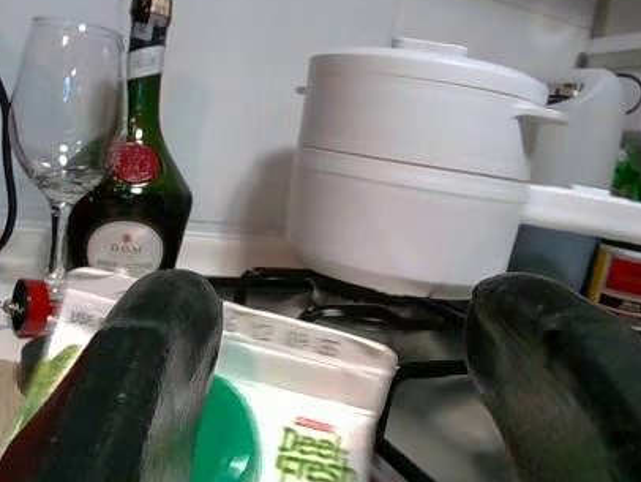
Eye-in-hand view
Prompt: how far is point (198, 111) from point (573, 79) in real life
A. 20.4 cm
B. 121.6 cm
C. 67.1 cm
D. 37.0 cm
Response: D

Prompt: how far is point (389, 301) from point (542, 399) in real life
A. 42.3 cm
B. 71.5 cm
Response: A

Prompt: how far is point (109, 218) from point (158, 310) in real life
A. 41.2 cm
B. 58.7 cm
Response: A

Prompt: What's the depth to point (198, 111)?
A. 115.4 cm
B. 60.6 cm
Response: B

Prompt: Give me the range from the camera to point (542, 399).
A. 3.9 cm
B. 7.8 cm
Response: B

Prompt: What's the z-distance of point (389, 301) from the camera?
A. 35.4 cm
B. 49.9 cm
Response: B

